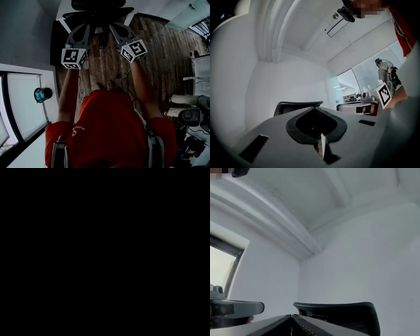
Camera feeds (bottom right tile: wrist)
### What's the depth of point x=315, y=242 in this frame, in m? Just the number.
1.508

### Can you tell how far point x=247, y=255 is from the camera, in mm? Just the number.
795

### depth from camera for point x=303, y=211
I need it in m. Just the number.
2.282

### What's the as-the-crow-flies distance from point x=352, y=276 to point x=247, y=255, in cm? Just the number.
144.7

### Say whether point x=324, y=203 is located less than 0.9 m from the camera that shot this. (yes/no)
No

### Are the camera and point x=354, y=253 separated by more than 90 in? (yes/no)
No

